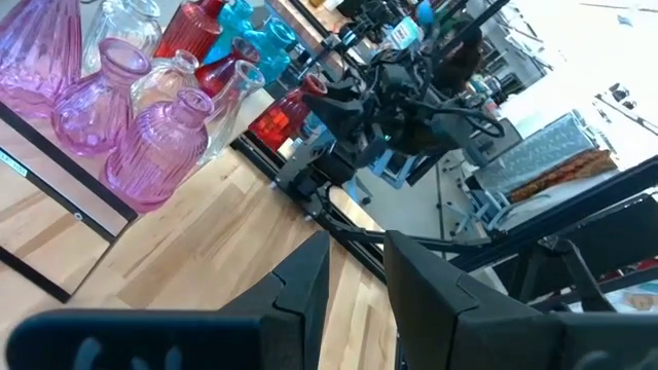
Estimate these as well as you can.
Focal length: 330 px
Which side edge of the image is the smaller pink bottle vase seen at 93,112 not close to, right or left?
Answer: right
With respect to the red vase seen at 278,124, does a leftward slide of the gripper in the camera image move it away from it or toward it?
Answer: toward it
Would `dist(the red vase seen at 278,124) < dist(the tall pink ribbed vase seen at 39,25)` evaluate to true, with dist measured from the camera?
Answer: no
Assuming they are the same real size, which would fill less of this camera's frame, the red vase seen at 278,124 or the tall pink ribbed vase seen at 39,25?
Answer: the red vase
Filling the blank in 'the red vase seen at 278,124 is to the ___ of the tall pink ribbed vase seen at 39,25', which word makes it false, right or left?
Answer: left
